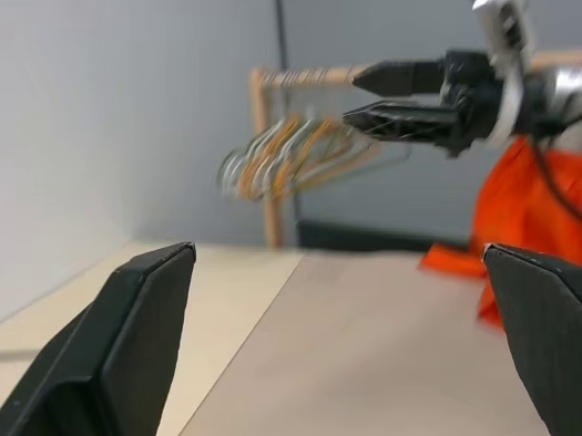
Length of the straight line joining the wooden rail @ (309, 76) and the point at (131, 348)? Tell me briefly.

Roughly 68.3 centimetres in a straight line.

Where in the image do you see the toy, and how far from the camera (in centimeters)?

I can't find the toy in this picture.

